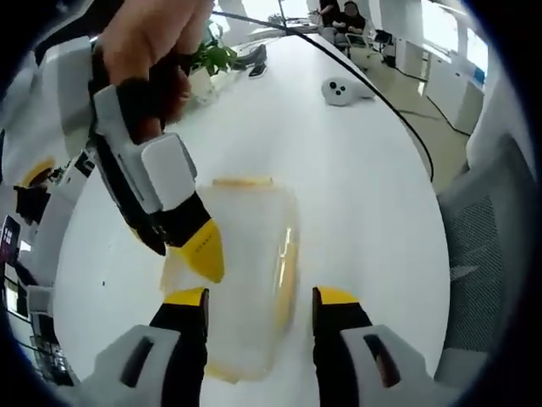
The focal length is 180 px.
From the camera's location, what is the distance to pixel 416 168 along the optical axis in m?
0.208

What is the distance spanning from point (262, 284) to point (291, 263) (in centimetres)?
4.1

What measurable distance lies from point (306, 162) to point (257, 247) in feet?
0.462

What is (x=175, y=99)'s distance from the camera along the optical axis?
86mm

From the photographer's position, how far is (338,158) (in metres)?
0.248

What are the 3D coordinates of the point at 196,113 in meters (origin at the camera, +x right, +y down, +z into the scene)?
(-0.204, -0.263, 0.437)

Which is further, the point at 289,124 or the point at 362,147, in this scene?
the point at 289,124

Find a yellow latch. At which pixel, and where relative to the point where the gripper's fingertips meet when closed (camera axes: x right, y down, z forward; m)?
(285, 272), offset (0.023, 0.024, 0.064)

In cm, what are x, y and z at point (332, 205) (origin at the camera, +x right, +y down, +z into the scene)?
(8.1, 0.0, 21.5)

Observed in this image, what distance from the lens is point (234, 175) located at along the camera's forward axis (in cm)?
27.6

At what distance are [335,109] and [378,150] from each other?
0.436 feet

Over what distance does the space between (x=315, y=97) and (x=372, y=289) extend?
0.384m

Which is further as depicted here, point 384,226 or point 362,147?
point 362,147

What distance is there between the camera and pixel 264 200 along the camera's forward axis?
24.0cm

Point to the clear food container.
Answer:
(246, 280)

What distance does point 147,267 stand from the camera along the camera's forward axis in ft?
0.747

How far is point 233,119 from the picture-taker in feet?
1.187

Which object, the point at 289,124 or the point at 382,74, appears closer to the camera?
the point at 289,124

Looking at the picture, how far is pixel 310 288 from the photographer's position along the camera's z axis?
174 millimetres
